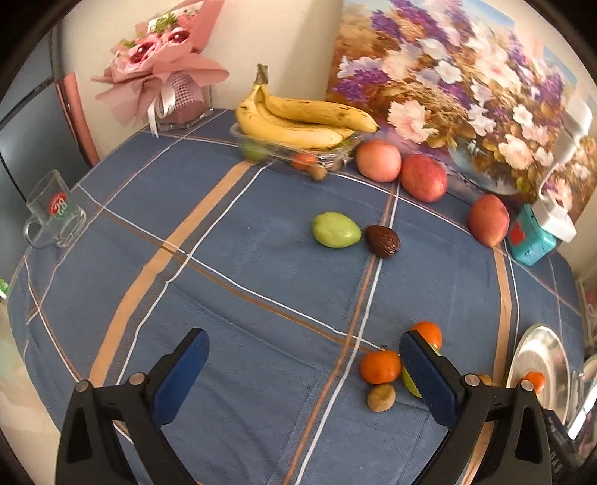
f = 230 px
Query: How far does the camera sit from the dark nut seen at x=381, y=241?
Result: Roughly 24.0 cm from the viewpoint.
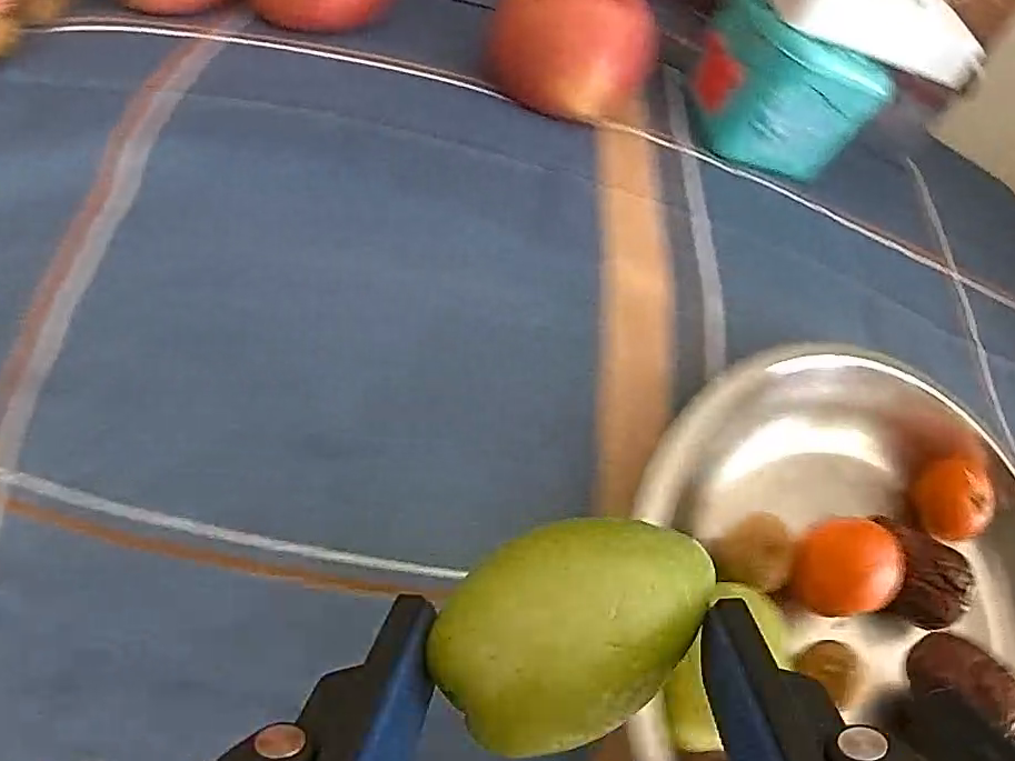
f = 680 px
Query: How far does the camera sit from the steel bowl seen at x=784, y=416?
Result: Roughly 24.5 cm from the viewpoint.
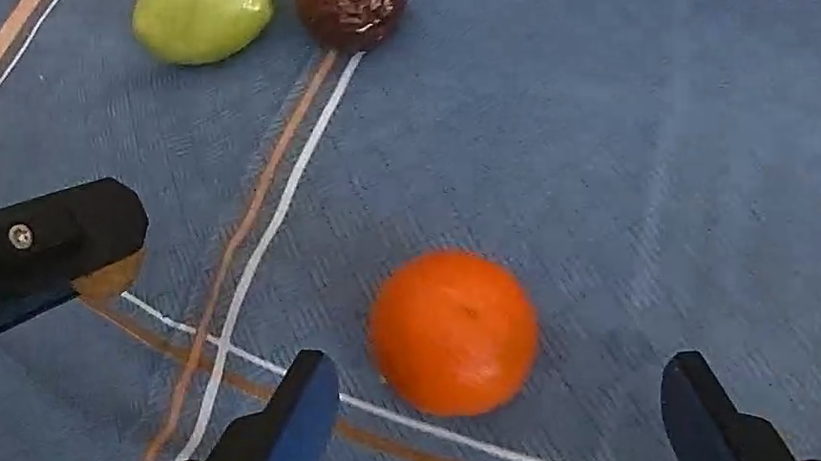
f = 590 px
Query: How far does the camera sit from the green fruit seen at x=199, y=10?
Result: Roughly 16.8 cm from the viewpoint.
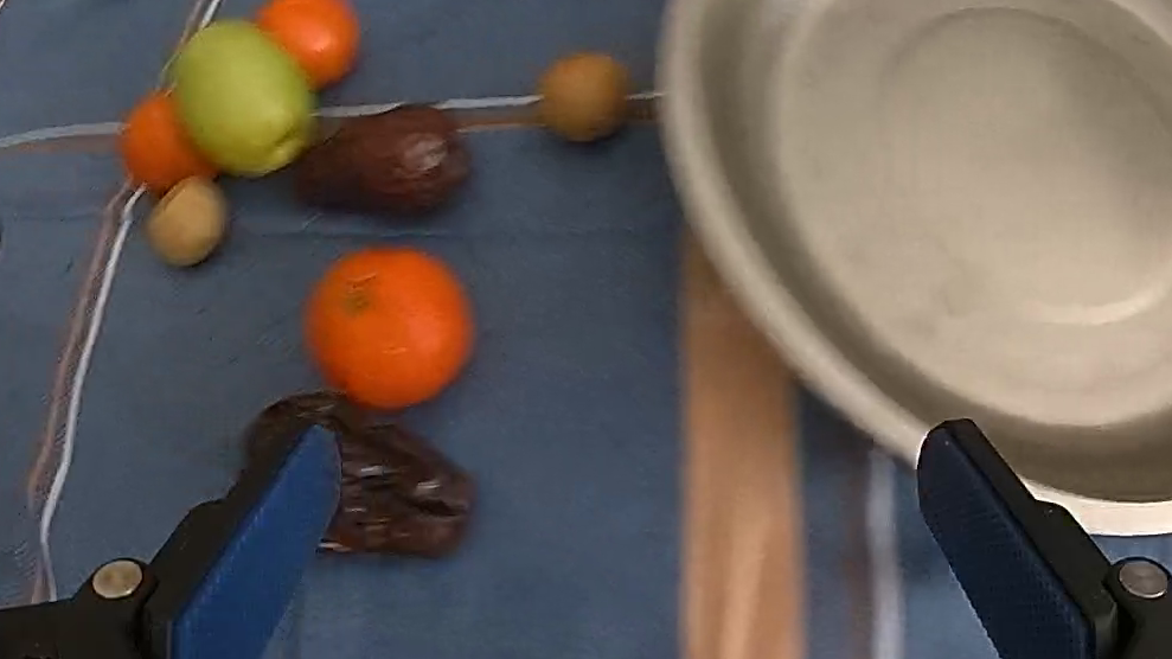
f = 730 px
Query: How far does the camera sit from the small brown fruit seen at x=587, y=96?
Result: Roughly 19.2 cm from the viewpoint.
